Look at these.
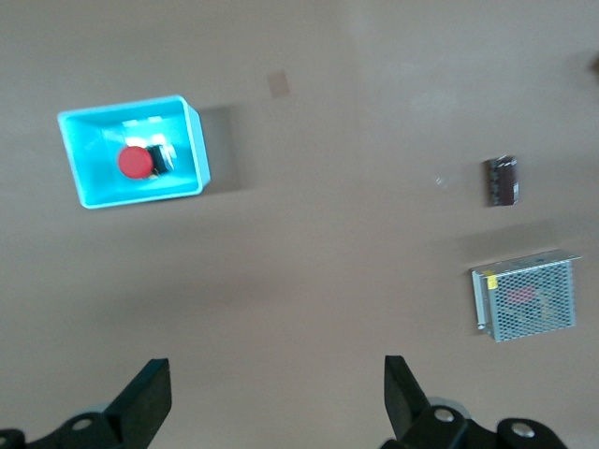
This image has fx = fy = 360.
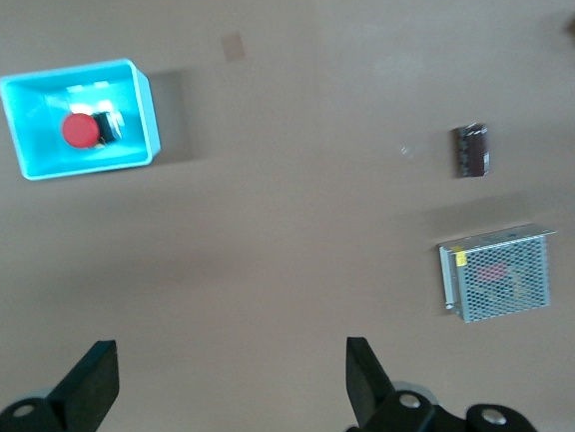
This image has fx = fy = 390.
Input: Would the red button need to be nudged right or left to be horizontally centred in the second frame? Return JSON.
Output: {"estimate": "right"}
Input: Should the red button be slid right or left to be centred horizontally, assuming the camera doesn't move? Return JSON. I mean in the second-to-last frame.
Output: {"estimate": "right"}
